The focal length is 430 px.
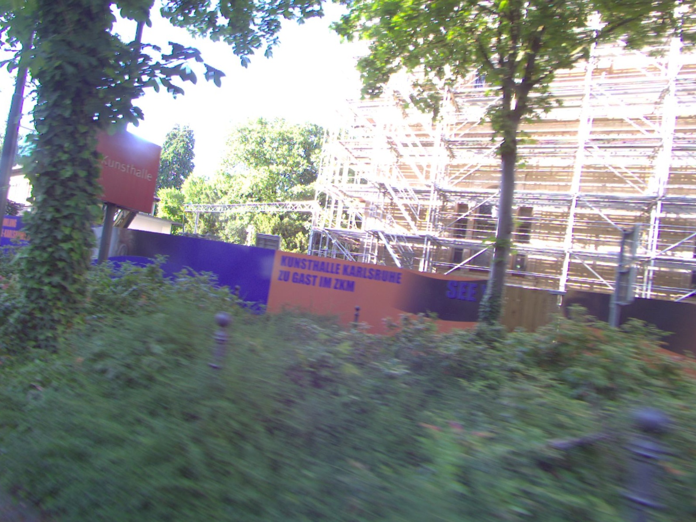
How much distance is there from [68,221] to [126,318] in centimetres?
176

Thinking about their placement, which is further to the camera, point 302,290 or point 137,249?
point 137,249

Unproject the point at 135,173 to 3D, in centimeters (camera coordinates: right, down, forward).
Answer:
(-425, -168, 838)

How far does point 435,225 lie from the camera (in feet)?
60.9

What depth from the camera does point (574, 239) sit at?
60.4ft

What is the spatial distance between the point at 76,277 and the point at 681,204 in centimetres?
1869

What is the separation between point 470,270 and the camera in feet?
66.0

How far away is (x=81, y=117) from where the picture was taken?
396 centimetres

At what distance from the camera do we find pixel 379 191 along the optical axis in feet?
62.4

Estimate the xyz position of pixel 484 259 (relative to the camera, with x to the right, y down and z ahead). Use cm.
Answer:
(636, -7, 2051)

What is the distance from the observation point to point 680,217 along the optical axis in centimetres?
1718

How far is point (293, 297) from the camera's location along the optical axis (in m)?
9.45

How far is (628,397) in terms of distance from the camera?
429 cm

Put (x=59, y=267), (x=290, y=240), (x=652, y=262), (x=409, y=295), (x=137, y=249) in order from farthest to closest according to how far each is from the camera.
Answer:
1. (x=290, y=240)
2. (x=652, y=262)
3. (x=137, y=249)
4. (x=409, y=295)
5. (x=59, y=267)

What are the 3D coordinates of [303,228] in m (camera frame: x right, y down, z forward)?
(-4.64, -3.22, 44.15)

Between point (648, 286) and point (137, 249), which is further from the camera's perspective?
point (648, 286)

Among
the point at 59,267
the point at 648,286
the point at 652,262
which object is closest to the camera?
the point at 59,267

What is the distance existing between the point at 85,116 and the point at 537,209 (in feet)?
60.5

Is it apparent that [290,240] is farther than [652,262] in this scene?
Yes

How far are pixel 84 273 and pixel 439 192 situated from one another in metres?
15.7

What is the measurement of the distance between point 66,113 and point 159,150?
17.7 feet

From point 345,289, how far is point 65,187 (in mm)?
6162

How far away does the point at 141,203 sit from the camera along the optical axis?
28.2 ft
